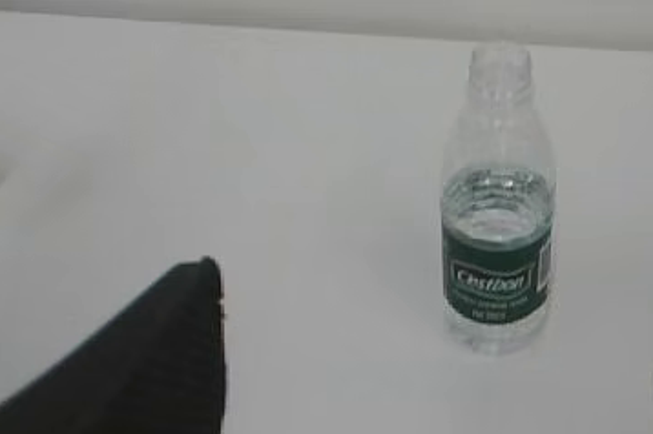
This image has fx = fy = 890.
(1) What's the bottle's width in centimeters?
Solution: 5.6
